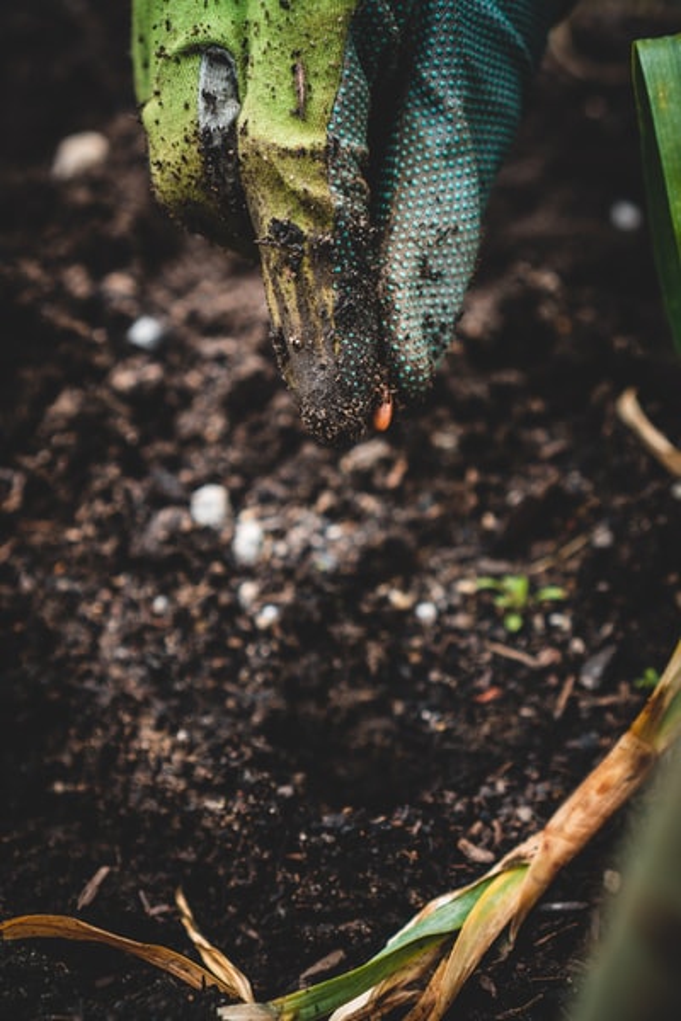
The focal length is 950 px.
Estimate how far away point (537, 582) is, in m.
0.219
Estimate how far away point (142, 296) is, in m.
0.273
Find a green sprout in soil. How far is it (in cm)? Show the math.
Position in the image: (518, 598)
Opposite edges: (477, 589), (566, 598)
Span in pixels = sqrt((566 - 477)^2 + (598 - 589)^2) = 89 px
Real span ≈ 2.0 cm
Distance from the camera = focal length * real span / span in pixels = 950 * 2.0 / 89 = 21.3 cm
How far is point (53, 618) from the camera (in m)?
0.213
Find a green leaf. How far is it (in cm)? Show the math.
Position in the image: (382, 962)
Opposite edges: (222, 1016), (491, 880)
Span in pixels = sqrt((491 - 222)^2 + (1016 - 880)^2) = 301 px
Real span ≈ 5.0 cm
Distance from the camera = focal length * real span / span in pixels = 950 * 5.0 / 301 = 15.8 cm
